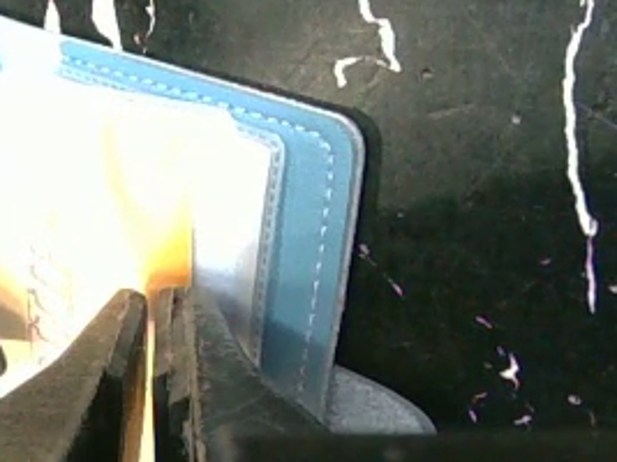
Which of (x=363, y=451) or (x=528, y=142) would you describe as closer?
(x=363, y=451)

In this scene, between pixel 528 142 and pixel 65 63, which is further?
pixel 65 63

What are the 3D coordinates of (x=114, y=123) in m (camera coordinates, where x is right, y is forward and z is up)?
(-0.031, 0.143, 0.017)

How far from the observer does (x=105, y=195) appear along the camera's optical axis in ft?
0.49

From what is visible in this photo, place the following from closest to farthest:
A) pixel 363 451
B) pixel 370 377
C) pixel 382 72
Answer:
pixel 363 451, pixel 382 72, pixel 370 377

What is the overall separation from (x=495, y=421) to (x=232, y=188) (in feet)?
0.17

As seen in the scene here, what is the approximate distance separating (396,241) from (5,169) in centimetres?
7.1

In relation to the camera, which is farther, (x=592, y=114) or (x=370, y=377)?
(x=370, y=377)

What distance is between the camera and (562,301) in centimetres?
11.9

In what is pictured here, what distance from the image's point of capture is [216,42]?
136 mm

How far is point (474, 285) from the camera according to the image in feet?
0.41

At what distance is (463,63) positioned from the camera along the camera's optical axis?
0.12m

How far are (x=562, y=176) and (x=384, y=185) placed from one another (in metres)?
0.03

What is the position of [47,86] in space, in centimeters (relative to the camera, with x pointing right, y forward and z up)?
(-4.4, 15.0, 2.5)

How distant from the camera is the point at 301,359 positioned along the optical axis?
14.2 cm

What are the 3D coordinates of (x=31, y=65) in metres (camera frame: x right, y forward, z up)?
(-0.048, 0.154, 0.029)

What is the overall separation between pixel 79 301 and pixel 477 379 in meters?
0.07

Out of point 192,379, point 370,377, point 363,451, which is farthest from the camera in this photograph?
point 370,377

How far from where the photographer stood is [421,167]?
0.12 m

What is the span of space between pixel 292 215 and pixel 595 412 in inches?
1.90

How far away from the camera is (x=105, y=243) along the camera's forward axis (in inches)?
6.00

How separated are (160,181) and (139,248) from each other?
0.01 m

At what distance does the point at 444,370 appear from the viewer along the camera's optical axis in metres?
0.13
